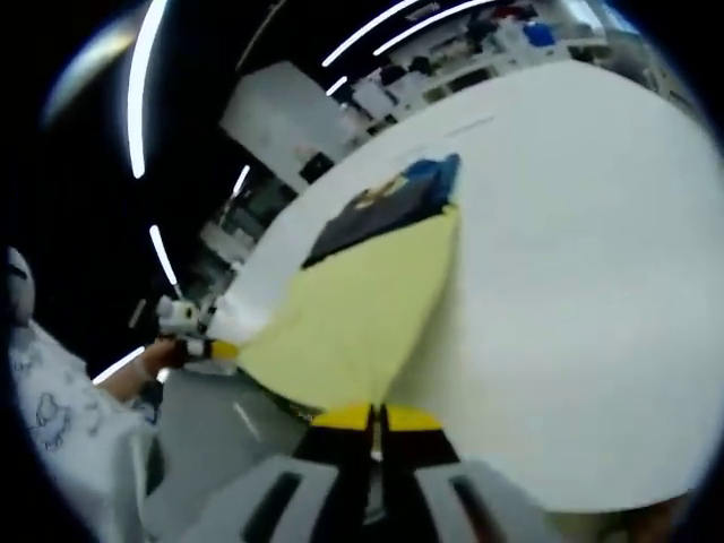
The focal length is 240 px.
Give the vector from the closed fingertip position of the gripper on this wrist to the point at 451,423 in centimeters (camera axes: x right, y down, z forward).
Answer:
(4.0, 2.9, 0.3)

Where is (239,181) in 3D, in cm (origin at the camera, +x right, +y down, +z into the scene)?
(-300.0, -249.6, 431.7)

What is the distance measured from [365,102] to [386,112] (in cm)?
24.7

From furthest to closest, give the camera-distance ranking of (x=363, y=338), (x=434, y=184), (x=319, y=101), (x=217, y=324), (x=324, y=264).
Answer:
1. (x=319, y=101)
2. (x=217, y=324)
3. (x=324, y=264)
4. (x=434, y=184)
5. (x=363, y=338)

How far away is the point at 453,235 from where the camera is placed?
23.2cm

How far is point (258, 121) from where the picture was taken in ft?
7.265

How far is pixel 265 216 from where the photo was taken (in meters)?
4.827

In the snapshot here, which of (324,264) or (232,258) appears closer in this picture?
(324,264)

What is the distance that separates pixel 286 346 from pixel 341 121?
9.326ft

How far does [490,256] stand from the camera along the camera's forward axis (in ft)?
0.614

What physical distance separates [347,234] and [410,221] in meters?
0.139

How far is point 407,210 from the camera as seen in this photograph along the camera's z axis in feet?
0.956

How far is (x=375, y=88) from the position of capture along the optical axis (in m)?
1.754

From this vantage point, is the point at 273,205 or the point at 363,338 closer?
the point at 363,338

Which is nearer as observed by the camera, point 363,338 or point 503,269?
point 503,269

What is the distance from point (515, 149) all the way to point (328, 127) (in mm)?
3083

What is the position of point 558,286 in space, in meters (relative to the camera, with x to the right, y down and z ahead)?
(0.129, -0.004, 0.128)

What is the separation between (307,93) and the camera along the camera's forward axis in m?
2.282

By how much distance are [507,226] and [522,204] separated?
3.4cm

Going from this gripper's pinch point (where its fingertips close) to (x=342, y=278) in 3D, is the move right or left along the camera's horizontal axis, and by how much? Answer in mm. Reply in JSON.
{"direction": "left", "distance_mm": 50}

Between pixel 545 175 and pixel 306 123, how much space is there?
3.037 meters

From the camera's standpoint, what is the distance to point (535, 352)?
0.119 meters

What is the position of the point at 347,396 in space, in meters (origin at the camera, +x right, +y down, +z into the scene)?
(-0.018, 0.076, 0.161)

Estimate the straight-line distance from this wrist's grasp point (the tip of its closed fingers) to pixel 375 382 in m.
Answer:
0.031

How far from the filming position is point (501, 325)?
14.7cm

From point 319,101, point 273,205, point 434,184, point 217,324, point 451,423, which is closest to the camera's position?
point 451,423

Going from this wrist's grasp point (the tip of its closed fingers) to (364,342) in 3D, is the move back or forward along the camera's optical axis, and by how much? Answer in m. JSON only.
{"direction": "forward", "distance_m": 0.066}
